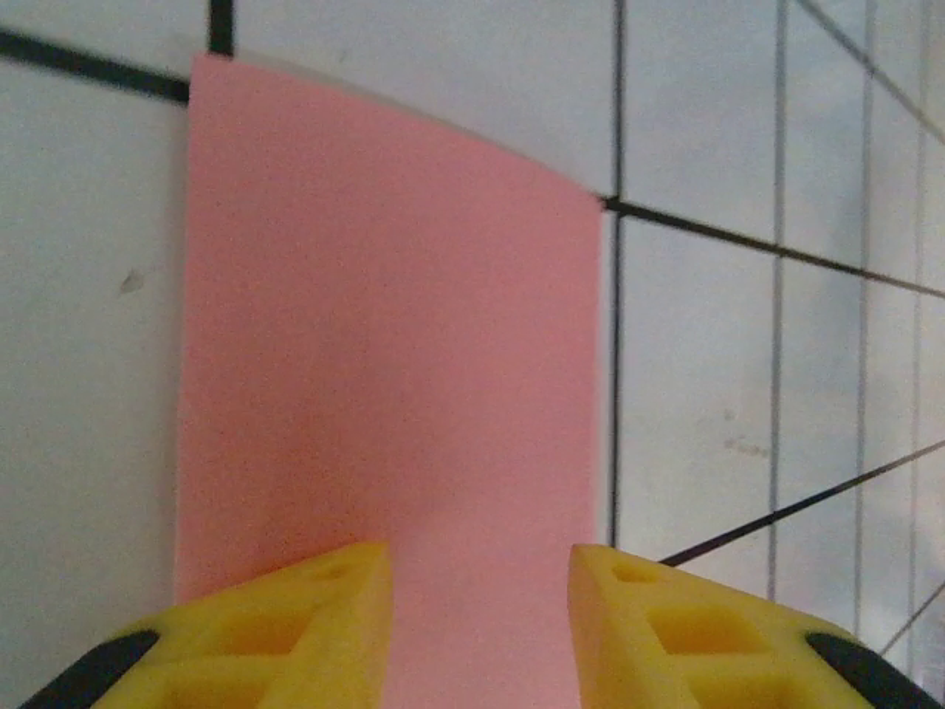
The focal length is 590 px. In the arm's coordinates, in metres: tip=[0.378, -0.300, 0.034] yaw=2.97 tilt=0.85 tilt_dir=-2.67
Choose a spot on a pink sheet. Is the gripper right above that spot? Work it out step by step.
Pink sheet: at (389, 377)
Where the gripper would land: (400, 540)
Error right in the picture: about -0.003 m
Error up in the picture: about 0.031 m
Picture right, in the arm's axes = (cos(yaw), sin(yaw)) = (cos(2.97), sin(2.97)) = (-0.985, 0.171)
Picture up, in the arm's axes = (-sin(yaw), cos(yaw)) = (-0.171, -0.985)
Move = error right * picture right + error up * picture up = -0.003 * (-0.985, 0.171) + 0.031 * (-0.171, -0.985) = (-0.002, -0.031) m
New position = tip + move = (0.378, -0.300) + (-0.002, -0.031) = (0.376, -0.331) m
Length of the move = sqrt((-0.002)^2 + (-0.031)^2) = 0.031 m
Lined up (within 0.02 m)? 0.031 >= 0.02, so no
